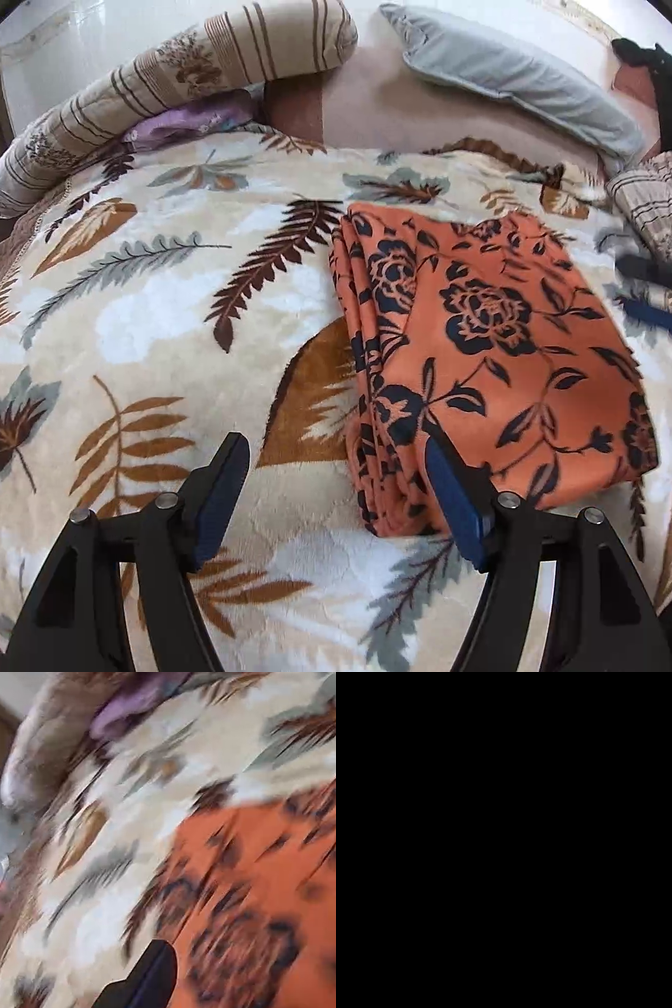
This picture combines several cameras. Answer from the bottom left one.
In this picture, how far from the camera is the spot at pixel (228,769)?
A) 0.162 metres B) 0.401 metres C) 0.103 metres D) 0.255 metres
B
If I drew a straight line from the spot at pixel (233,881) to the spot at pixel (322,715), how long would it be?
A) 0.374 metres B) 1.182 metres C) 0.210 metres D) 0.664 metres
C
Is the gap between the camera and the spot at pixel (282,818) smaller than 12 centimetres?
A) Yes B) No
B
